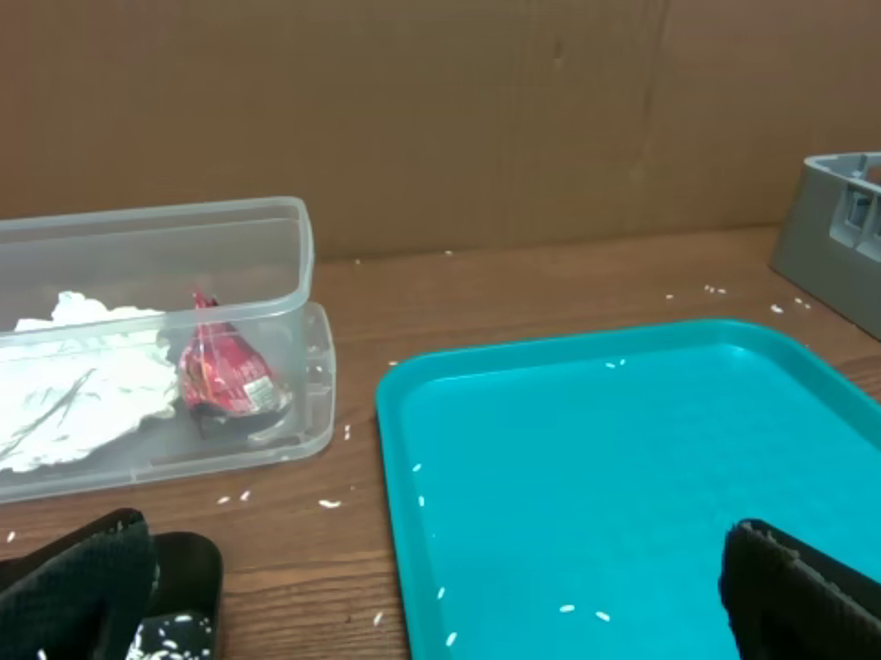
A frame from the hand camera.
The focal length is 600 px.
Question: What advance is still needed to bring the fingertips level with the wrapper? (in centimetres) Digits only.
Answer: 21.5

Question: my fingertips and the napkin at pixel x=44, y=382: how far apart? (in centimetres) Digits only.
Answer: 30.8

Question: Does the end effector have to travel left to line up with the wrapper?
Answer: yes

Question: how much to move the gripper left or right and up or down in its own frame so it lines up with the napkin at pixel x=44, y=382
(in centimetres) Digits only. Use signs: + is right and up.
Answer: (-21.2, -9.2)

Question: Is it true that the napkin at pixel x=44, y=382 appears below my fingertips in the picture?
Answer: no

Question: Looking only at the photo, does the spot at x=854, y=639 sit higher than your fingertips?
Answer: no

